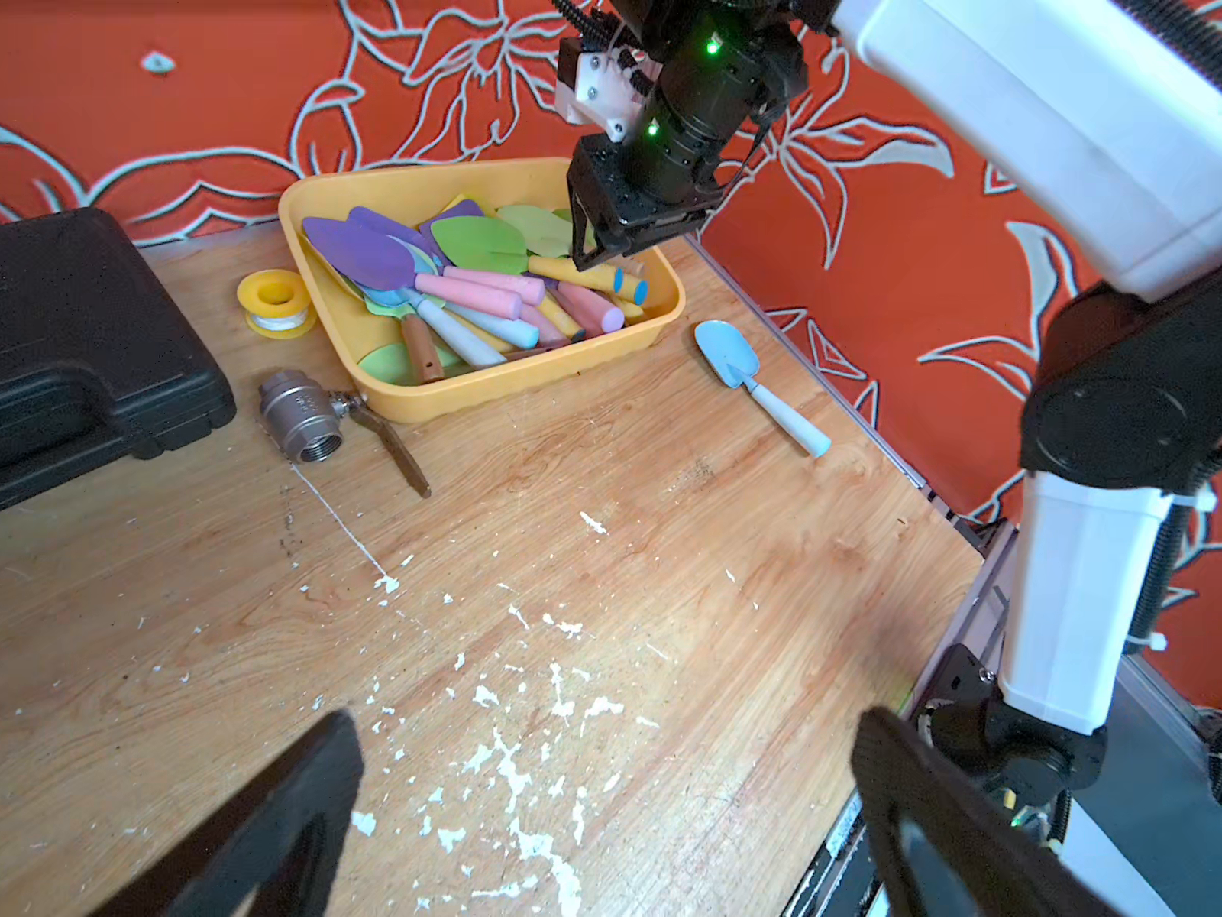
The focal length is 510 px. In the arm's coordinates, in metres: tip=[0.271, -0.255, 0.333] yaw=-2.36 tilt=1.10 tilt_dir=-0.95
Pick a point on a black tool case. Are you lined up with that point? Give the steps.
Black tool case: at (37, 364)
Where the gripper would land if it went straight down: (463, 799)
Error right in the picture ≈ -0.306 m
Error up in the picture ≈ 0.217 m
Picture right, in the arm's axes = (cos(yaw), sin(yaw)) = (cos(-2.36), sin(-2.36)) = (-0.710, -0.704)
Picture up, in the arm's axes = (-sin(yaw), cos(yaw)) = (0.704, -0.710)
Move = error right * picture right + error up * picture up = -0.306 * (-0.710, -0.704) + 0.217 * (0.704, -0.710) = (0.370, 0.061) m
Goal = tip + move = (0.271, -0.255) + (0.370, 0.061) = (0.641, -0.194) m
Length of the move = sqrt(0.370^2 + 0.061^2) = 0.375 m
Lined up (within 0.02 m)? 0.375 >= 0.02, so no
